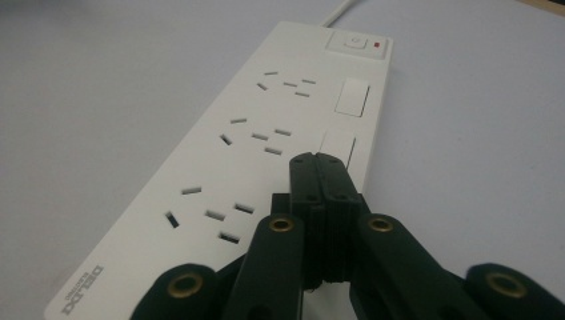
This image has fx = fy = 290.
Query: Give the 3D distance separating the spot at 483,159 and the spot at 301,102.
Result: 4.3in
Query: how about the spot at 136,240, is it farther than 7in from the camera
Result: nope
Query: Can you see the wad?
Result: nope
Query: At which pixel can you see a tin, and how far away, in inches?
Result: I don't see the tin anywhere in the frame.
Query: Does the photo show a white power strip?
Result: yep
